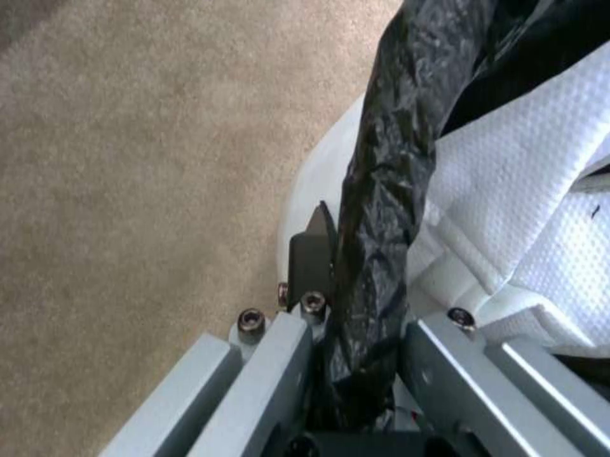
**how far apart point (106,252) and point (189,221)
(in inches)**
4.0 in

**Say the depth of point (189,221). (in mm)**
421 mm

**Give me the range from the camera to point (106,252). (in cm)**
37.8 cm

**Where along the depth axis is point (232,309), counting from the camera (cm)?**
40.9 cm

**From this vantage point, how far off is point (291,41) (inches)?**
22.5 in

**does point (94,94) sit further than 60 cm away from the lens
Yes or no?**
no

